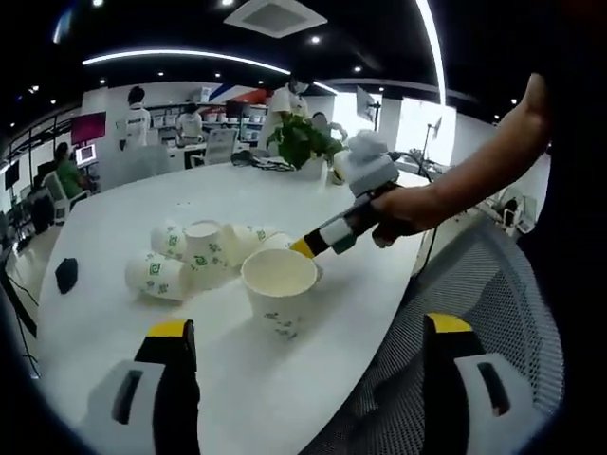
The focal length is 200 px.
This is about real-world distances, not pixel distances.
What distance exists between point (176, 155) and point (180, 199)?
229.7 centimetres

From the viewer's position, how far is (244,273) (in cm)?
18.8

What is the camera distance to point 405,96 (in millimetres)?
4192

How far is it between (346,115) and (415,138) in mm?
2106

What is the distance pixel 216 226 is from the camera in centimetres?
26.9

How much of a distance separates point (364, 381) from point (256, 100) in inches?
263.75

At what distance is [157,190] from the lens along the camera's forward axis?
643mm

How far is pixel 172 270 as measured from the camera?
8.29 inches

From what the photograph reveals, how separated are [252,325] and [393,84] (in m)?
5.788

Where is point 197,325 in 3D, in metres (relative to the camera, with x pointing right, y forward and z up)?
(-0.138, 0.202, -0.122)

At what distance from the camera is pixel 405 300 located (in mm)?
311

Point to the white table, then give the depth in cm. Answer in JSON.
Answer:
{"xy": [142, 199], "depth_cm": 54.3}

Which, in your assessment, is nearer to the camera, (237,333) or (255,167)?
(237,333)

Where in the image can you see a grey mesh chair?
(465, 284)

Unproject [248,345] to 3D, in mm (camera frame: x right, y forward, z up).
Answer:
(-67, 194, -135)

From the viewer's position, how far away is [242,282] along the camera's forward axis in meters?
0.288

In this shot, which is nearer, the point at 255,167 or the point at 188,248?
the point at 188,248

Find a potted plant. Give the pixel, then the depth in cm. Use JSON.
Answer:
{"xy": [302, 142], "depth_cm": 79.1}

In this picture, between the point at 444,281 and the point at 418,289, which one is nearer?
the point at 444,281

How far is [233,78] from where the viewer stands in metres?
4.127
